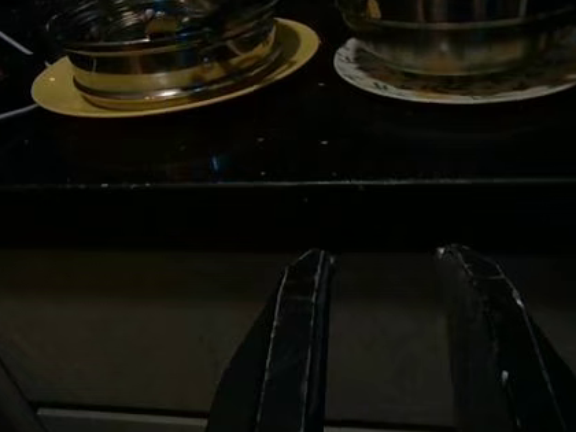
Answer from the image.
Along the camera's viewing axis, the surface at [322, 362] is 0.08 meters out.
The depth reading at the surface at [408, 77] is 0.38 meters.
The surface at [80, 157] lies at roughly 0.35 meters from the camera.
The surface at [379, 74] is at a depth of 0.39 meters.
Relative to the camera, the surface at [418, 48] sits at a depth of 0.34 meters.
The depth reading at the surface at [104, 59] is 0.38 meters.
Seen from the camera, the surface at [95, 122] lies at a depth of 0.39 meters.
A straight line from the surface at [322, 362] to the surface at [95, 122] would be 0.35 meters long.
